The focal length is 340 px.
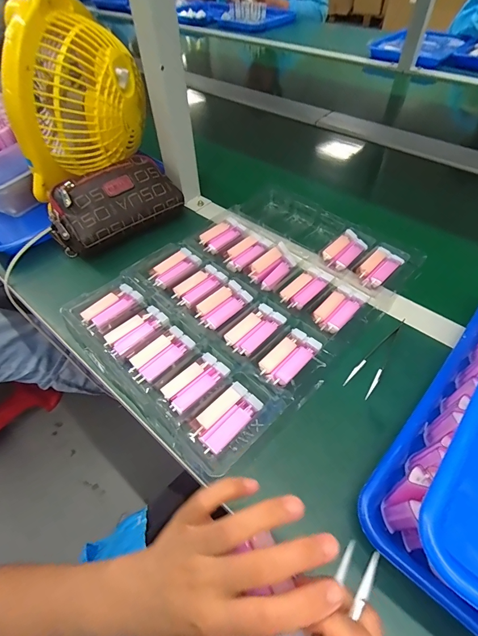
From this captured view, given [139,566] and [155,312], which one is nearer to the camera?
[139,566]

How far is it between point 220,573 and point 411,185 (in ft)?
4.926

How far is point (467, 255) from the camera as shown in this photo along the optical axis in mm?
750

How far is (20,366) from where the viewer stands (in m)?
0.838

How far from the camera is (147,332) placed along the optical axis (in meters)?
0.404

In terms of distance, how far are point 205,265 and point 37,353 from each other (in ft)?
2.020

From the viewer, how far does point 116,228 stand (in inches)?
19.68

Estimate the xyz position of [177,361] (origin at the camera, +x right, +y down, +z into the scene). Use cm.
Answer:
(-6.9, 4.9, 38.1)

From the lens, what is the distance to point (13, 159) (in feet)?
1.936

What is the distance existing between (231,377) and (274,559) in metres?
0.186

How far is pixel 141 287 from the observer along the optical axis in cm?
45.4

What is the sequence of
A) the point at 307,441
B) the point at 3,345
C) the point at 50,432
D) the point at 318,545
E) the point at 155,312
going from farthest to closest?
the point at 50,432, the point at 3,345, the point at 155,312, the point at 307,441, the point at 318,545

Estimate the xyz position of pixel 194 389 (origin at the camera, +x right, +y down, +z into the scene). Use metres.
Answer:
(-0.047, 0.075, 0.356)

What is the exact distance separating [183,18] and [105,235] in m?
1.574

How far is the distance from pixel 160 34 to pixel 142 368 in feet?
1.381

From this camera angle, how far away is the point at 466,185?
128.3 cm

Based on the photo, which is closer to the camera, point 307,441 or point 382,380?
point 307,441

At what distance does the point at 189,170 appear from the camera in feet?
1.897

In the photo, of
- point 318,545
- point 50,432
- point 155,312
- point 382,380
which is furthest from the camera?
point 50,432

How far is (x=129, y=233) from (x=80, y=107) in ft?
0.586

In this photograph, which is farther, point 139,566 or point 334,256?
point 334,256

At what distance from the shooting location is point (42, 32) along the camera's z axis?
446mm

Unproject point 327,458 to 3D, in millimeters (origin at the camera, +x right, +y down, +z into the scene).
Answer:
(86, 136, 329)
